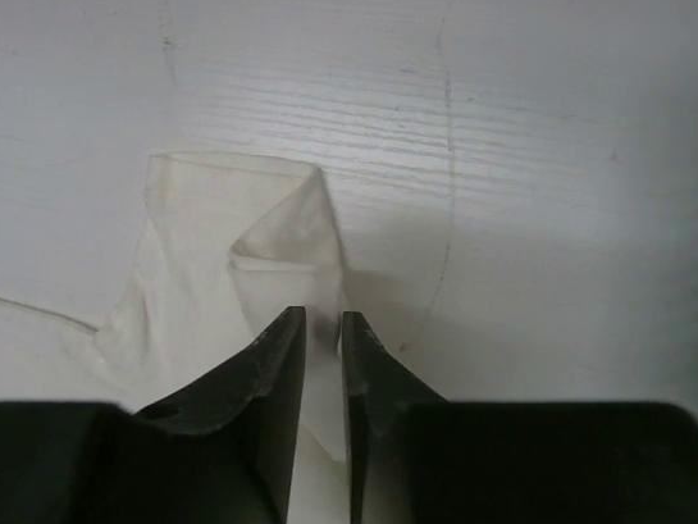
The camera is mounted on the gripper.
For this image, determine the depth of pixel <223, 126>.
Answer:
Close to 8.5 inches.
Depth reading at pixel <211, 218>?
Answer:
Approximately 8.7 inches.
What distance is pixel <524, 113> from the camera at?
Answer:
I'd say 7.9 inches.
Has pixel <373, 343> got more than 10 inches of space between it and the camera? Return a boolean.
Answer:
false
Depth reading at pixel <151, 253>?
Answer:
Looks like 8.9 inches.
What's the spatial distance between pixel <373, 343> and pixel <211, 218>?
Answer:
Best guess: 5.2 inches.
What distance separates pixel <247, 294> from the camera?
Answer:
That's 8.7 inches.
